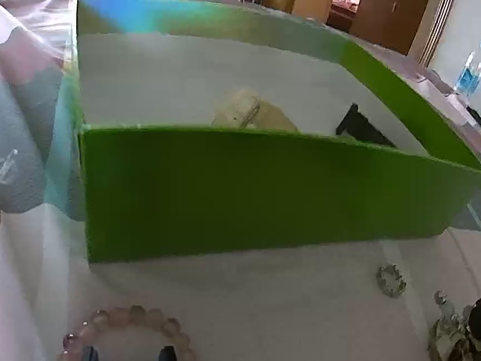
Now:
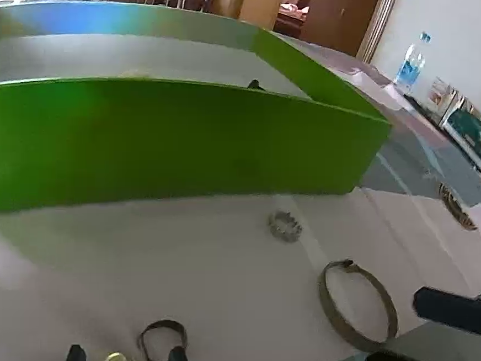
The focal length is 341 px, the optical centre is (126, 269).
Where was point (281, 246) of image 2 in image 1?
[387, 303]
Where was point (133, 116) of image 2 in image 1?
[285, 174]
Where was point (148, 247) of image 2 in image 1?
[276, 310]
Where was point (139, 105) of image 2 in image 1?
[294, 162]
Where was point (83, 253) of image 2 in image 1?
[213, 319]
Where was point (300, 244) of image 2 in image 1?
[403, 299]
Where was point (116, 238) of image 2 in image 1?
[245, 299]
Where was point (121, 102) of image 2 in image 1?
[278, 159]
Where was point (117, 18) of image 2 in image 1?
[210, 20]
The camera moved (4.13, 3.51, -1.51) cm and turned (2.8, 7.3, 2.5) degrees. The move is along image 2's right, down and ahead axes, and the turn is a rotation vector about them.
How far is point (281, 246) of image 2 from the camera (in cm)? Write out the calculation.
Match in image 1: (387, 303)
Lens distortion: too large to triangulate
Estimated depth ≈ 18.5 cm
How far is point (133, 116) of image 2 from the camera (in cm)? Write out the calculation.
Match in image 1: (285, 174)
Lens distortion: too large to triangulate
Estimated depth ≈ 14.2 cm
